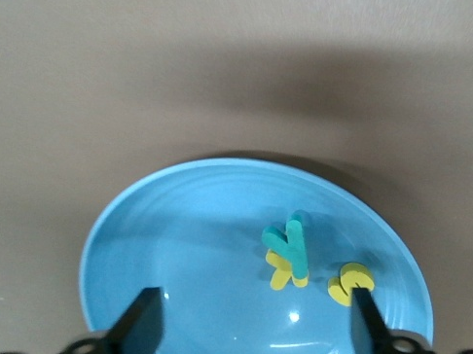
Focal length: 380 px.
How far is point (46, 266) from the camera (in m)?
0.247
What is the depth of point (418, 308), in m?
0.192
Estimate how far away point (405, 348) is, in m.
0.106
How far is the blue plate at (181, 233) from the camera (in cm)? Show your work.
Real size ≈ 18.0 cm
Edge pixels: (80, 272), (419, 272)
Size in pixels = 419 − 80 = 339 px
Distance from the camera = focal length × real size / size in pixels = 380 × 18.0 / 339 = 20.2 cm
